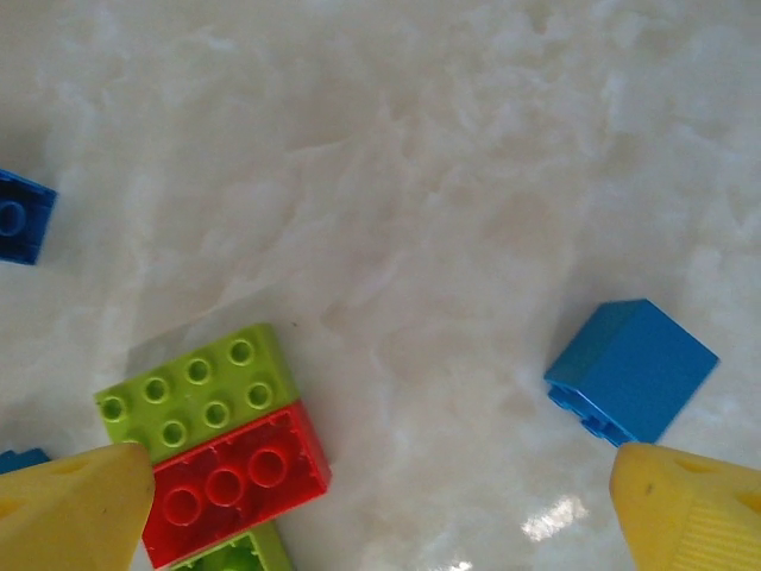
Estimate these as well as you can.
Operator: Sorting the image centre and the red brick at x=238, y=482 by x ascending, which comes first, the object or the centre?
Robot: the object
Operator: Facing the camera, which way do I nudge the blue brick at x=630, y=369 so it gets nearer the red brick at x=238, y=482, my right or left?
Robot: right
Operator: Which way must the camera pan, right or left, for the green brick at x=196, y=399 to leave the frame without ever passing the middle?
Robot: right
